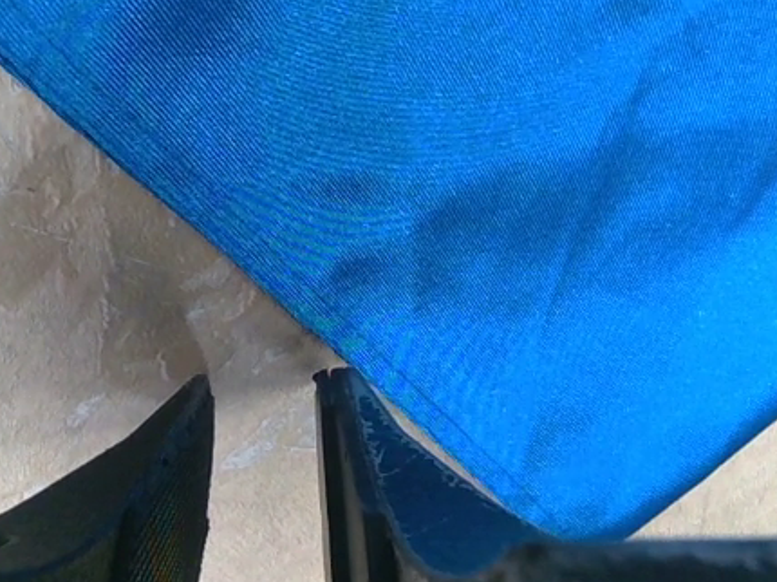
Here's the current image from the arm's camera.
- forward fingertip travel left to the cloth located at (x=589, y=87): 3.3 centimetres
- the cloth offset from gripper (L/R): 5.6 centimetres right
